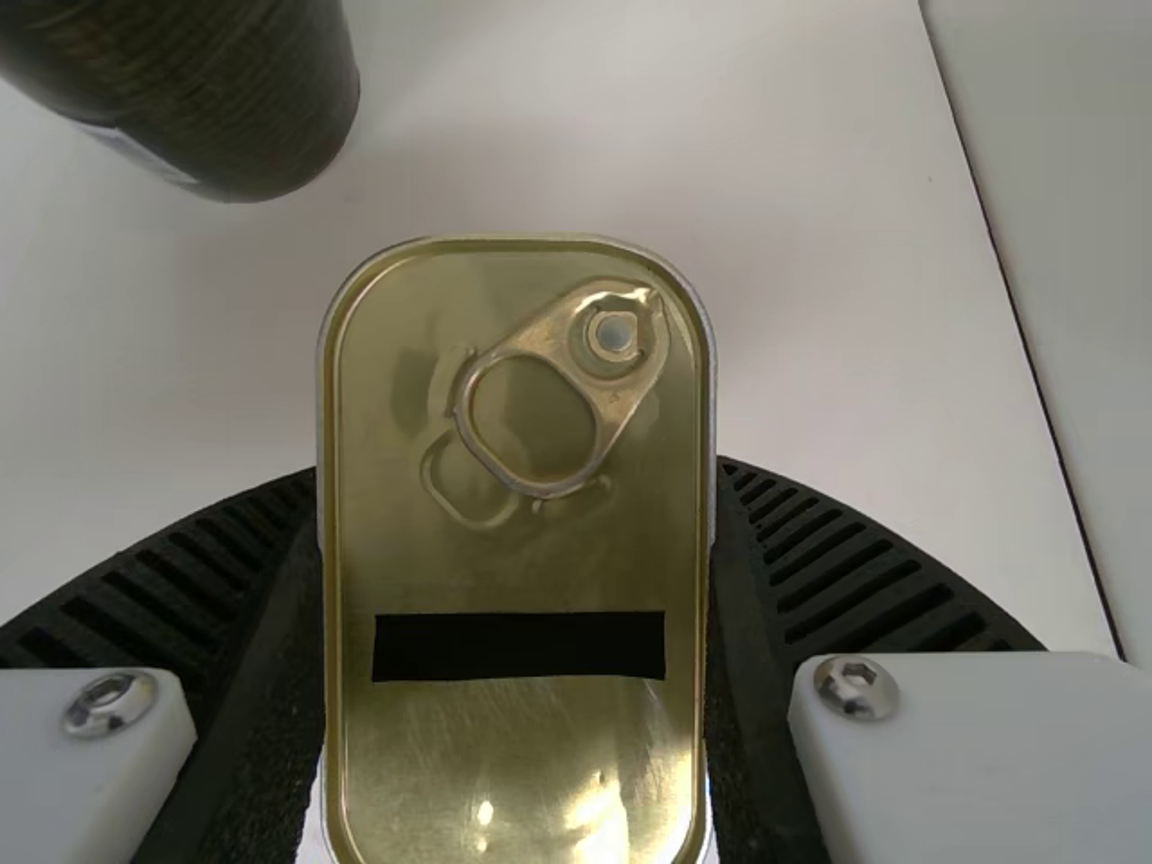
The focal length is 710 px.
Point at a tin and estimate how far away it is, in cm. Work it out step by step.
Pixel: (524, 560)
Endpoints: (323, 550), (710, 550)
Size in pixels = 710 - 323 = 387 px
Actual size ~ 5.2 cm
Depth = focal length * actual size / size in pixels = 710 * 5.2 / 387 = 9.5 cm
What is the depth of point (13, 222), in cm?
17.9
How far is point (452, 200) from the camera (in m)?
0.18
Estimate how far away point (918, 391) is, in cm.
18.3
